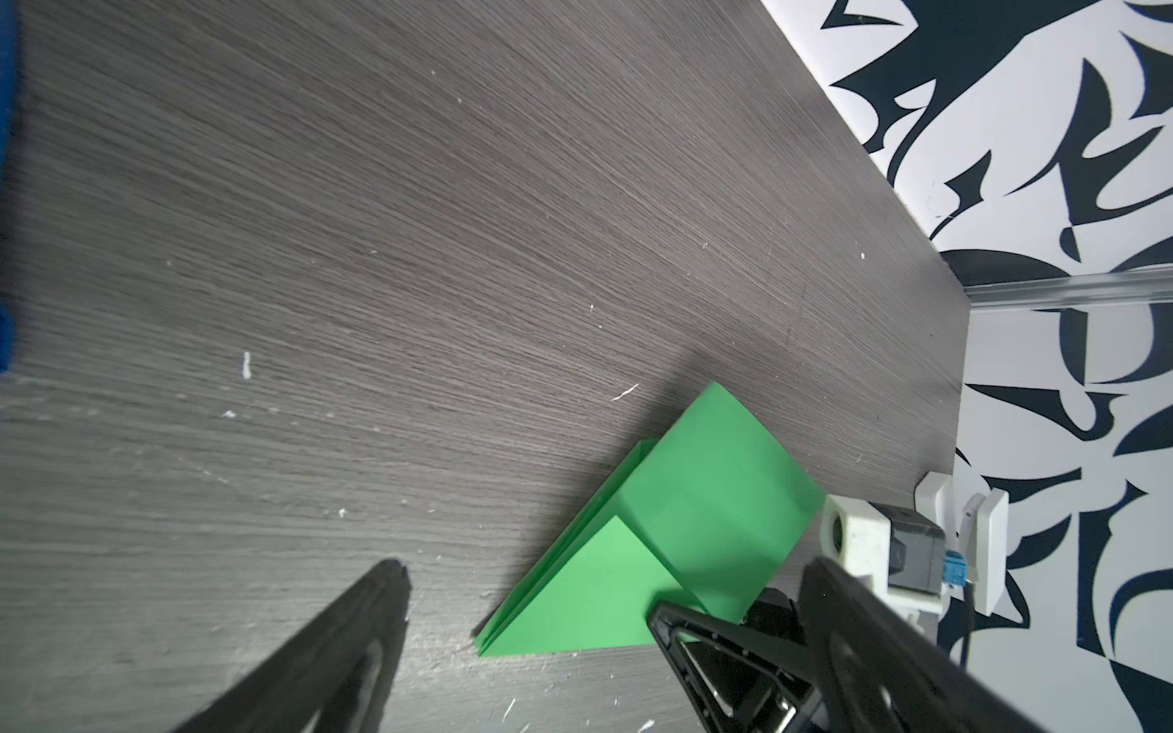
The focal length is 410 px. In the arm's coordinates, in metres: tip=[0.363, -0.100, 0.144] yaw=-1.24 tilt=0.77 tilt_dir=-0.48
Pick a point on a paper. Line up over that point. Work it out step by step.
Paper: at (706, 505)
Where the gripper would land: (441, 471)
Offset right in the picture: about 0.138 m
Offset up in the picture: about -0.029 m
Picture right, in the arm's axes = (cos(yaw), sin(yaw)) = (cos(-1.24), sin(-1.24)) = (0.325, -0.946)
Picture up, in the arm's axes = (-sin(yaw), cos(yaw)) = (0.946, 0.325)
Move = offset right * picture right + offset up * picture up = 0.138 * (0.325, -0.946) + (-0.029) * (0.946, 0.325) = (0.017, -0.140) m
New position = tip + move = (0.363, -0.100) + (0.017, -0.140) = (0.380, -0.240) m
Length of the move = sqrt(0.017^2 + (-0.140)^2) = 0.141 m
Lined up to begin with (within 0.02 m)? 0.141 >= 0.02, so no
